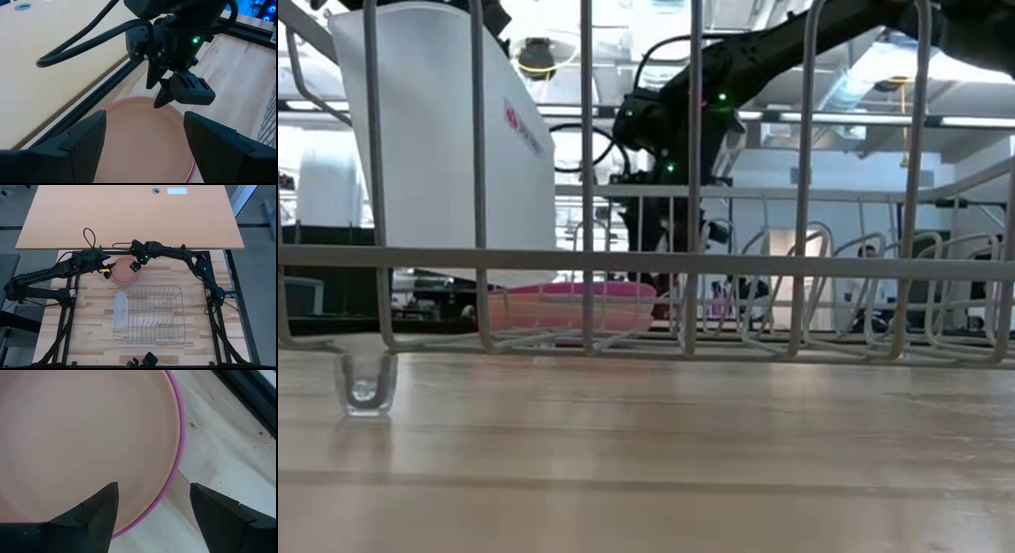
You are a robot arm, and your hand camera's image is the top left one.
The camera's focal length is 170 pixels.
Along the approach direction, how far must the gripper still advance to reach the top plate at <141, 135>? Still 0.204 m.
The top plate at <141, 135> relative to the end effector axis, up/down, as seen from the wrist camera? 0.156 m down.
